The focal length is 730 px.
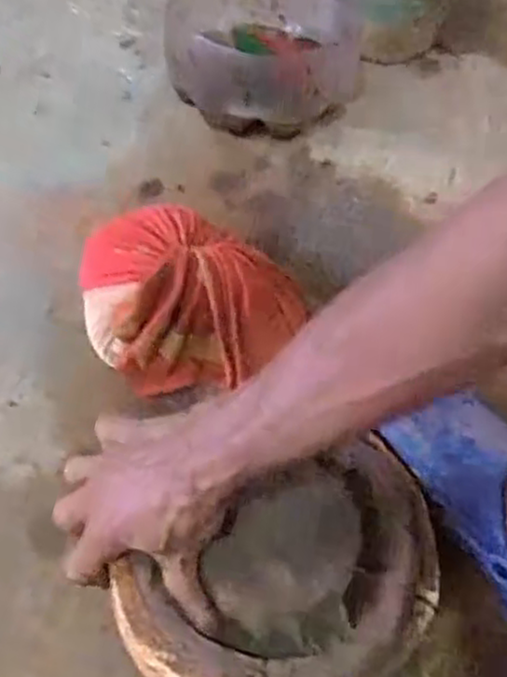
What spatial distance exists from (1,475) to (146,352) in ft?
0.505

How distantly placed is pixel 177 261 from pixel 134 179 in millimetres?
292

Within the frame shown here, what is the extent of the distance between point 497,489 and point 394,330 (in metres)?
0.219

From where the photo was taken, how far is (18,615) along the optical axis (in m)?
0.544

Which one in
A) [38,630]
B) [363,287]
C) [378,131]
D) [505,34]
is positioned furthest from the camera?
[505,34]

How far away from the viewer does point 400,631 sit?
51.0cm

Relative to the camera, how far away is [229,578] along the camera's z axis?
0.515 meters

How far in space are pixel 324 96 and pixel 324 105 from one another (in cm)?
1.1

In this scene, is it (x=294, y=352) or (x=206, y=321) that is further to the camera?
(x=206, y=321)

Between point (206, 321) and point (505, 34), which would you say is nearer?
point (206, 321)

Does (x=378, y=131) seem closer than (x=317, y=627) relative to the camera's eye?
No

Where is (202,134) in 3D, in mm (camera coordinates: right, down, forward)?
(-64, -255, 889)

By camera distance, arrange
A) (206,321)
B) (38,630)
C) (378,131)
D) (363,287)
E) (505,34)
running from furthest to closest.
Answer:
(505,34), (378,131), (206,321), (38,630), (363,287)

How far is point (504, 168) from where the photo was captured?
950mm

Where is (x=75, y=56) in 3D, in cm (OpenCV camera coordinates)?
(-24.8, -39.2, 97.2)

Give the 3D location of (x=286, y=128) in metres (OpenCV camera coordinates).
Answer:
(0.041, -0.261, 0.883)

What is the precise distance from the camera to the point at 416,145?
93.2 cm

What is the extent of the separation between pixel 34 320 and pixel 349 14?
2.045 feet

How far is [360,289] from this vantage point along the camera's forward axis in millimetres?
389

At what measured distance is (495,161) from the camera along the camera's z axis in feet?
3.095

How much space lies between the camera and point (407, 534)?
54.6 centimetres

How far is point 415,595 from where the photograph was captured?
1.720 ft

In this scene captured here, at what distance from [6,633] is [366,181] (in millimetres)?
602
